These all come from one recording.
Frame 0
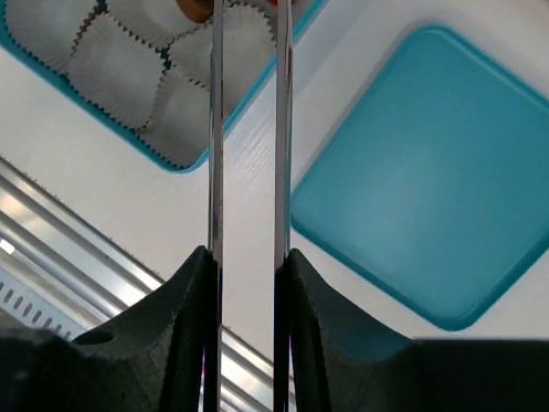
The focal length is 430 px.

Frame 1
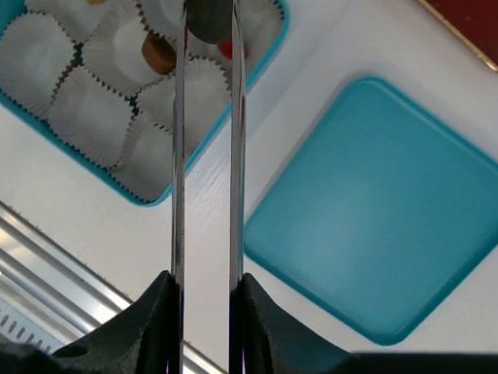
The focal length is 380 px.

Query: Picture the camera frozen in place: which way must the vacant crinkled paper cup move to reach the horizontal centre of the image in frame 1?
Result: right
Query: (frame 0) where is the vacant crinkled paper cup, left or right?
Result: left
